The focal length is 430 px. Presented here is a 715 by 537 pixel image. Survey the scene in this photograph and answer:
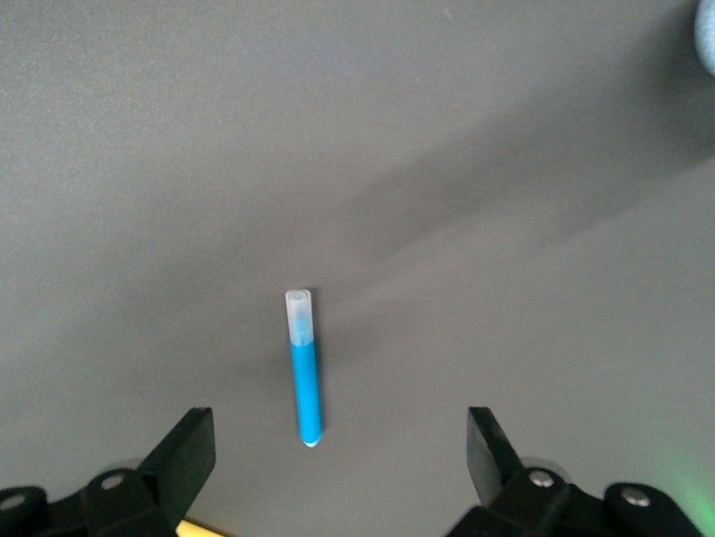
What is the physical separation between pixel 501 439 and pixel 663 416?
13.39 inches

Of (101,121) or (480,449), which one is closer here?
(480,449)

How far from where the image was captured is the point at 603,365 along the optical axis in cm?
33.2

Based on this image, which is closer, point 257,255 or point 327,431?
point 257,255

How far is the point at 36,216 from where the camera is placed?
0.232m

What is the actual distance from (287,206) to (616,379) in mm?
291

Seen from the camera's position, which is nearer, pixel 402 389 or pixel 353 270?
pixel 353 270

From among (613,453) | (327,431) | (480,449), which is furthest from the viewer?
(613,453)

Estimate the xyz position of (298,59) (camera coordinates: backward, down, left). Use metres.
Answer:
(-0.209, -0.102, 0.030)

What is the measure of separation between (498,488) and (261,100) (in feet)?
0.643

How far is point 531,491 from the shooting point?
98 mm

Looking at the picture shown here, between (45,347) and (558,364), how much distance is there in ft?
1.166

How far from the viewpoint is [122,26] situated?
0.195m

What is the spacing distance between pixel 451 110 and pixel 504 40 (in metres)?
0.041

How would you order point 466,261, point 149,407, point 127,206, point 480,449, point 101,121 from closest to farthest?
point 480,449
point 101,121
point 127,206
point 466,261
point 149,407

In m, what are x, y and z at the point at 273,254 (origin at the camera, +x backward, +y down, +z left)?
(-0.258, -0.009, 0.052)

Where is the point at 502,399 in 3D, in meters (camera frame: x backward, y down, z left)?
(-0.339, 0.102, -0.111)

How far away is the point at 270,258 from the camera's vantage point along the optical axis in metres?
0.259

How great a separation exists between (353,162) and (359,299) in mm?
89

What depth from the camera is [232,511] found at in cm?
37.2

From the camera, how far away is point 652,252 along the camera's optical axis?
28.6 cm

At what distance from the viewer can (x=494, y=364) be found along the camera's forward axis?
31.9 cm

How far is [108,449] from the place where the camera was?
12.65 inches
